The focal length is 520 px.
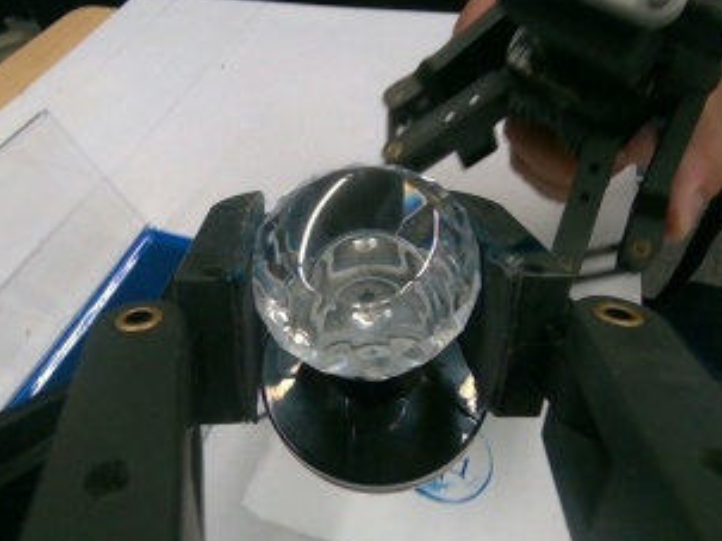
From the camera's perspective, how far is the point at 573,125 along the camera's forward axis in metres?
0.179

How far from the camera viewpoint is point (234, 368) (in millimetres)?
81

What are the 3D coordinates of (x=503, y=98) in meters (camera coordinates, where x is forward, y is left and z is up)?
(0.188, -0.051, 0.061)

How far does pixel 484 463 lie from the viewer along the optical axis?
0.228 metres

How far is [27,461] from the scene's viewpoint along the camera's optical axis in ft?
0.205

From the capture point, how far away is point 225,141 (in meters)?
0.379

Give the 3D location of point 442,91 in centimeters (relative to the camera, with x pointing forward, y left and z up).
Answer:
(19.9, -3.0, 6.8)

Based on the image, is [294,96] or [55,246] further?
[294,96]

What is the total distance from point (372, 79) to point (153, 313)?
388 mm

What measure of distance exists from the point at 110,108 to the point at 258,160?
153mm

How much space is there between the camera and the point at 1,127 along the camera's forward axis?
40.1 cm

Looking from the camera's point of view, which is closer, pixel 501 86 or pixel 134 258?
pixel 501 86

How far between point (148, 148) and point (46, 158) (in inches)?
5.05

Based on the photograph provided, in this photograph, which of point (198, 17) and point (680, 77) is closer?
point (680, 77)

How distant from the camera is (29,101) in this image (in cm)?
42.4

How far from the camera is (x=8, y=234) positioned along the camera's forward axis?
0.248 metres

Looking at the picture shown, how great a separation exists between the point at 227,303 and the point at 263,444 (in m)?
0.176

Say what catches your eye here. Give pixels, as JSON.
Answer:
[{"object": "round stamp", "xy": [365, 272]}]
